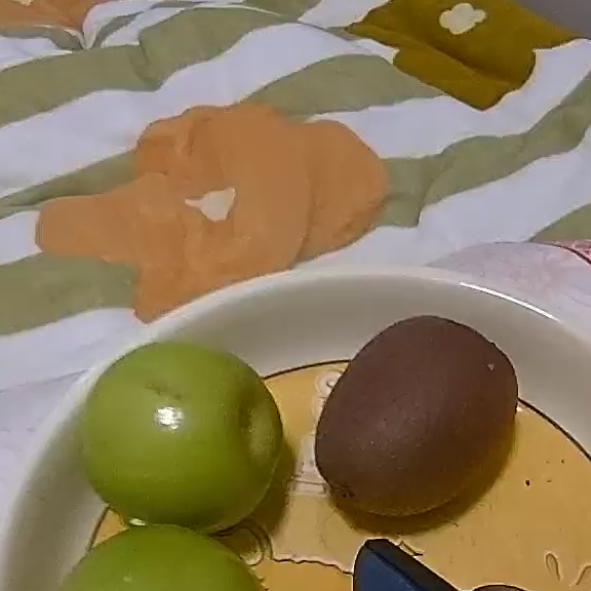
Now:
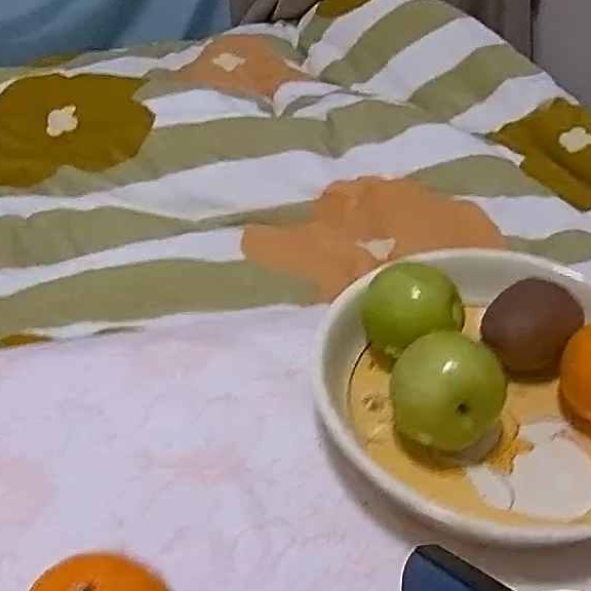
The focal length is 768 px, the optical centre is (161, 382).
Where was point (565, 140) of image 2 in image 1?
[448, 20]
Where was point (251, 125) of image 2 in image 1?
[44, 69]
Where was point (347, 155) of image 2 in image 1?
[168, 84]
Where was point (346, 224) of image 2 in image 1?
[172, 176]
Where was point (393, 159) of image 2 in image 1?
[229, 78]
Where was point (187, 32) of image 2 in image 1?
out of view
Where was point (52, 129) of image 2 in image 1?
out of view
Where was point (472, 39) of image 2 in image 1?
out of view
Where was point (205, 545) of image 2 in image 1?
out of view
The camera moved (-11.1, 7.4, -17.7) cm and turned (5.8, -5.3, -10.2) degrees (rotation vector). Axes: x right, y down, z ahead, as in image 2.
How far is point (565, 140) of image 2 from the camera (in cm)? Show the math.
Same point in image 1: (448, 20)
Lens distortion: too large to triangulate
Estimated depth ≈ 87.3 cm
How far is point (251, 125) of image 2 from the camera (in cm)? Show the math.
Same point in image 1: (44, 69)
Lens distortion: too large to triangulate
Estimated depth ≈ 89.8 cm
